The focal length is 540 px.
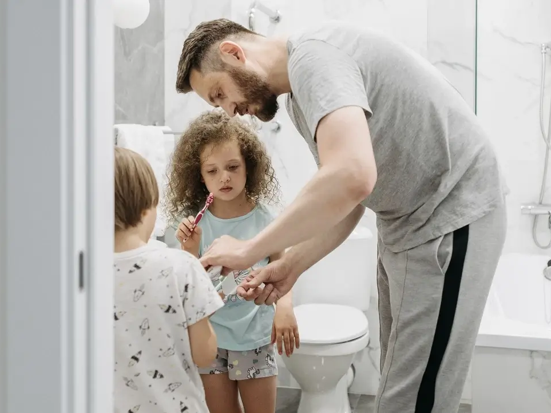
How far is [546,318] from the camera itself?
7.15ft

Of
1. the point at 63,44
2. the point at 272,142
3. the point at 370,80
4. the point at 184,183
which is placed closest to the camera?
the point at 63,44

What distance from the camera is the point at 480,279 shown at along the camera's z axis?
1025 mm

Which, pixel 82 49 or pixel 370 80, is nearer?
pixel 82 49

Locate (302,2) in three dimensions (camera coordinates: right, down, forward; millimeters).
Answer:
(107, -800, 2123)

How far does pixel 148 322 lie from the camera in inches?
34.6

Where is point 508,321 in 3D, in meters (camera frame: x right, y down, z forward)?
(0.76, 0.38, 1.77)

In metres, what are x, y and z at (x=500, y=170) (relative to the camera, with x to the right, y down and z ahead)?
(0.45, -0.07, 1.09)

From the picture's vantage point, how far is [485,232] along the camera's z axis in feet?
3.38

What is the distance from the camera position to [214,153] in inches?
50.4

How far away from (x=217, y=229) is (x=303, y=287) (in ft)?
3.06

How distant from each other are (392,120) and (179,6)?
0.82 metres

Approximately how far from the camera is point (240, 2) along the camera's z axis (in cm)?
179

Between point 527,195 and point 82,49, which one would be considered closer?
point 82,49

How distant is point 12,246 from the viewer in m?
0.61

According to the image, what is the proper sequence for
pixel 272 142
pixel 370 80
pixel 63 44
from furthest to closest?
pixel 272 142, pixel 370 80, pixel 63 44

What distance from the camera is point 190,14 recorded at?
1547mm

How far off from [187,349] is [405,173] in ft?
1.70

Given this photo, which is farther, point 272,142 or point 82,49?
point 272,142

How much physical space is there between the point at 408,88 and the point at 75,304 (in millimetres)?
686

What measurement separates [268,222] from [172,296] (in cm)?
51

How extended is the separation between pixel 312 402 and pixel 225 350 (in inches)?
26.4

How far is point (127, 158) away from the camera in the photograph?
0.91m
